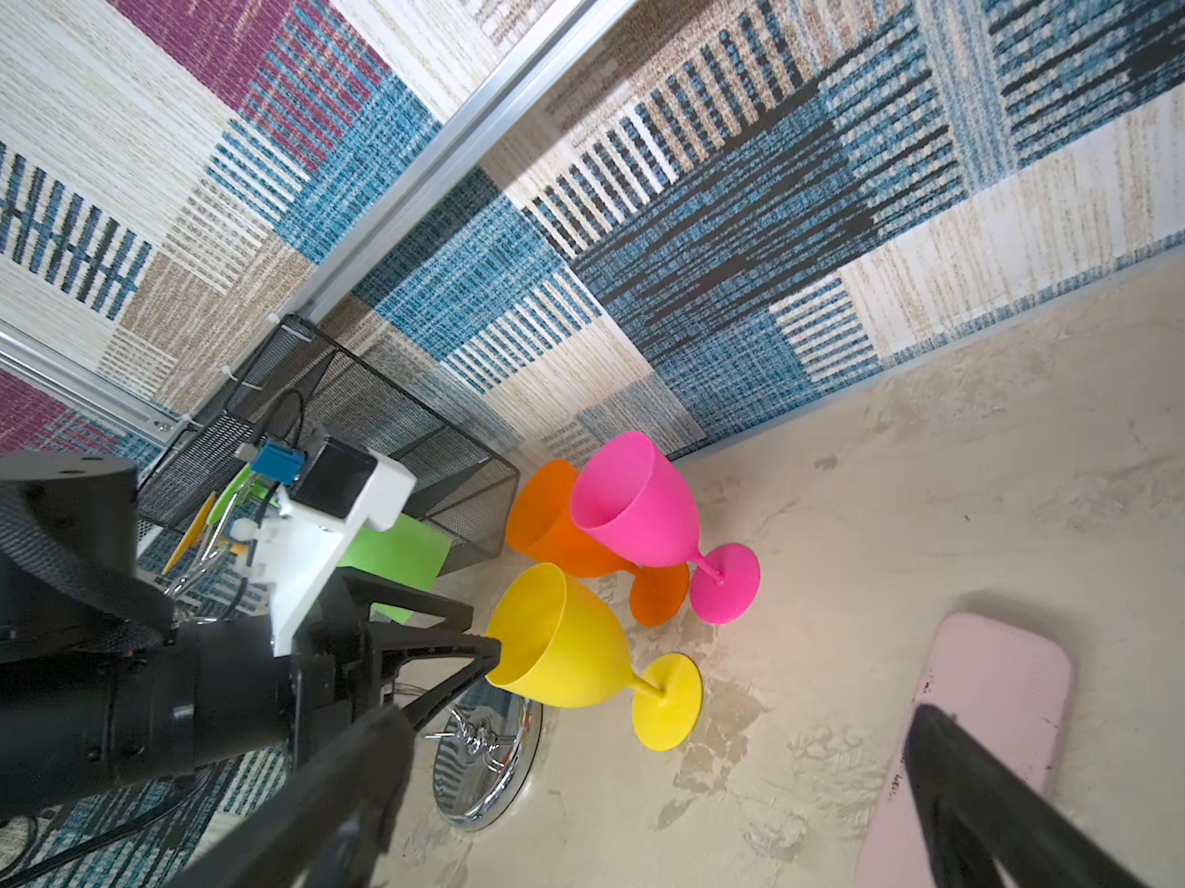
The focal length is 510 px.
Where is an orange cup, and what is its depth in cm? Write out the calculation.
Location: (548, 497)
Opposite edges: (521, 489), (669, 617)
Size in pixels = √((669 − 521)² + (617 − 489)²) = 196 px
Actual size ≈ 18.8 cm
Distance = focal length × actual size ÷ size in pixels = 510 × 18.8 ÷ 196 = 48.9 cm
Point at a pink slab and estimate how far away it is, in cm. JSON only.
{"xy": [998, 673], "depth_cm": 29.3}
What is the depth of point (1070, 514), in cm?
34.2
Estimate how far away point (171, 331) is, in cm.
60.2
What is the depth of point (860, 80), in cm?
36.9
